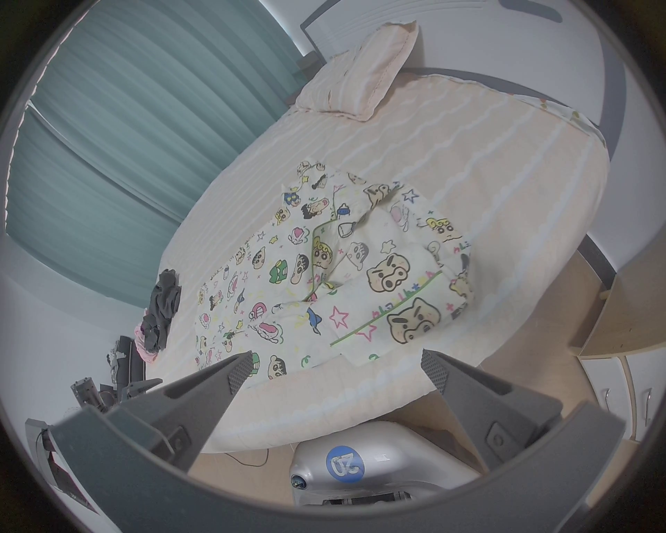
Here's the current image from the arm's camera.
Check which of the surface at 270,404 and the surface at 180,212 is farther from the camera.
the surface at 180,212
What is the depth value of the surface at 256,206?
~0.500 metres
how much further back is the surface at 288,136 compared to the surface at 333,295
~0.429 metres
What's the depth of the surface at 421,193 in this frame?
~0.252 metres
What's the depth to the surface at 346,408?
~0.189 metres
